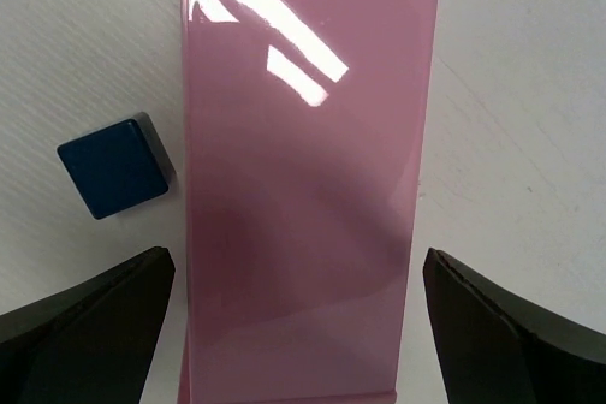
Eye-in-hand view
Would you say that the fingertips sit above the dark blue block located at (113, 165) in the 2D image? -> no
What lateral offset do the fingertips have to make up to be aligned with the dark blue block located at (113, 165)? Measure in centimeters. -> left: 6.8
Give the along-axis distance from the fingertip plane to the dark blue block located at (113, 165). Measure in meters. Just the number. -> 0.037
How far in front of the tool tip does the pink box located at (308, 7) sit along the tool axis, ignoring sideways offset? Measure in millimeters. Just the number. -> 39
